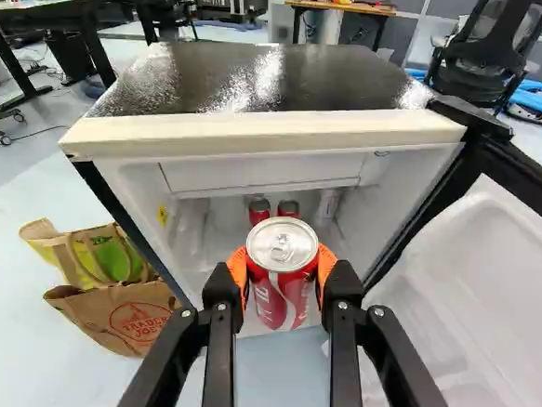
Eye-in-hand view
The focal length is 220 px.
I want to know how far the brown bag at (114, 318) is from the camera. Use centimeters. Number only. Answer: 64.7
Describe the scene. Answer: A gripper with black arms and orange fingertips holds a red and silver soda can in front of an open mini fridge with more cans inside. Bags sit on the pale floor to the left of the fridge. Desks and an office chair are in the background.
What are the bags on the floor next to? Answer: The bags are next to the mini fridge.
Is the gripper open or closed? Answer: The gripper is partly open, with its fingers closed around a can.
